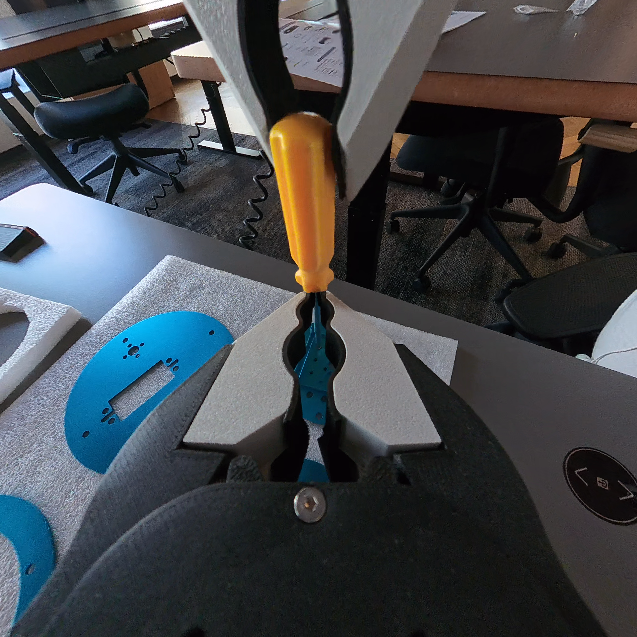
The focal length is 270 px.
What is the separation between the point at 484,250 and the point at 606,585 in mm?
1344

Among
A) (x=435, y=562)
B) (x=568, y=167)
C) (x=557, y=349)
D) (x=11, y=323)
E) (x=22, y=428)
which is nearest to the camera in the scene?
(x=435, y=562)

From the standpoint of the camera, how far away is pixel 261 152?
5.284 feet

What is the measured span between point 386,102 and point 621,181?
3.417 ft

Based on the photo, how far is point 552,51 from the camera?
346mm

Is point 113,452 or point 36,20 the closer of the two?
point 113,452

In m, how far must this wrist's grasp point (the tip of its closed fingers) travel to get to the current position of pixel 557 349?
0.338

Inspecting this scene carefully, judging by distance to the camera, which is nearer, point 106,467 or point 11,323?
point 106,467

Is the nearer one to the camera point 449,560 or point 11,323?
point 449,560

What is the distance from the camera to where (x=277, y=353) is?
0.092 m

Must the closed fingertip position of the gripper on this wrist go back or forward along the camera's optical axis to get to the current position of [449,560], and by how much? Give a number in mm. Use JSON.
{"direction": "back", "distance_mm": 109}

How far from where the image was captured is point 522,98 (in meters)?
0.315

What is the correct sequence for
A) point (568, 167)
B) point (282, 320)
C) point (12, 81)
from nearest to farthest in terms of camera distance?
1. point (282, 320)
2. point (568, 167)
3. point (12, 81)

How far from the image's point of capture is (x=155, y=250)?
285 millimetres

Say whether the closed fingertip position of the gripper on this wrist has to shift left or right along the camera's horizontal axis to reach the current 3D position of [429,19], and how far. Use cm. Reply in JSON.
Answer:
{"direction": "right", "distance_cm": 2.1}

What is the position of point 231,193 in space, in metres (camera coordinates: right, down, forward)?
(-0.541, -0.777, 1.659)

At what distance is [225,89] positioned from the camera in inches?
105.21

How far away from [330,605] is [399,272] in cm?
123.0

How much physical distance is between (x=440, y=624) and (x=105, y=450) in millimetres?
203

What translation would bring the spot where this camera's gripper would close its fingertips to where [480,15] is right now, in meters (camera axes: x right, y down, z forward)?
(0.297, -0.537, 0.334)

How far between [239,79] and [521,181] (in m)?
0.983

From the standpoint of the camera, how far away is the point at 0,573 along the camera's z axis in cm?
13.8

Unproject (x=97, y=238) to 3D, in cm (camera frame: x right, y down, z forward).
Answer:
(-25.5, -9.3, 30.7)

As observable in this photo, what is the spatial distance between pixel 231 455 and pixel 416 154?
3.406 ft

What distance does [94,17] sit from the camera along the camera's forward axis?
964mm

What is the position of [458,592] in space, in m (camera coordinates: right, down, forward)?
(0.021, 0.041, 0.040)

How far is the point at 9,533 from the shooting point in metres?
0.146
